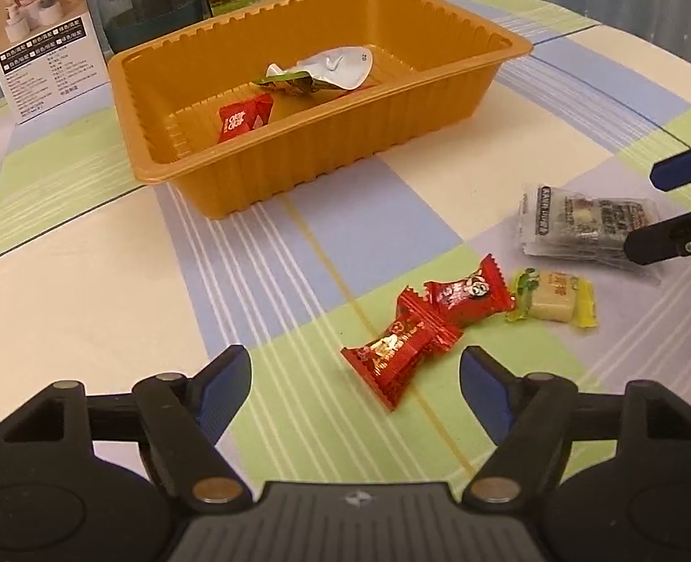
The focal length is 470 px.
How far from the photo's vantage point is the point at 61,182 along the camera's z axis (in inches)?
13.45

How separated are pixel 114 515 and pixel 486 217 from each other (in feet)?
0.823

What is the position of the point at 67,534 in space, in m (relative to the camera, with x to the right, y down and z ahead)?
(-0.036, 0.034, 0.048)

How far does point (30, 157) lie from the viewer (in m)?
0.383

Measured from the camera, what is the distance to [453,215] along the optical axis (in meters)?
0.270

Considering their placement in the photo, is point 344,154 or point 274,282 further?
point 344,154

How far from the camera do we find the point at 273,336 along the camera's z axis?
229 mm

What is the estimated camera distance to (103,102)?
0.440 m

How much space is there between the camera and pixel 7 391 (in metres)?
0.216

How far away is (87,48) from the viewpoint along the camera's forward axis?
1.464ft

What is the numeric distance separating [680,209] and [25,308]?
427mm

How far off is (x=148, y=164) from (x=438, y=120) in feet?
0.651

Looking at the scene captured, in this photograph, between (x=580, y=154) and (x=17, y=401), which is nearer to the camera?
(x=17, y=401)

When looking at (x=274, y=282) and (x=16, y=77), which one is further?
(x=16, y=77)

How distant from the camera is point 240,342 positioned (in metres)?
0.228

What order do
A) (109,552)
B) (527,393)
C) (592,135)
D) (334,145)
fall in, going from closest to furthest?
(109,552), (527,393), (334,145), (592,135)

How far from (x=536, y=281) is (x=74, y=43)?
0.535 meters

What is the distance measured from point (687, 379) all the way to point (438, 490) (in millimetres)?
189

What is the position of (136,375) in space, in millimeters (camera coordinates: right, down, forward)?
(-105, 49, 220)

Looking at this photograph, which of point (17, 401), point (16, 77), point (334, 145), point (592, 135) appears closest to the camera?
point (17, 401)

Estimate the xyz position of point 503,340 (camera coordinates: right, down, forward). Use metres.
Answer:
(0.073, 0.028, 0.212)

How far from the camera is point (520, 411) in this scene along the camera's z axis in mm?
94

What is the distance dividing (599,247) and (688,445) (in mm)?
178
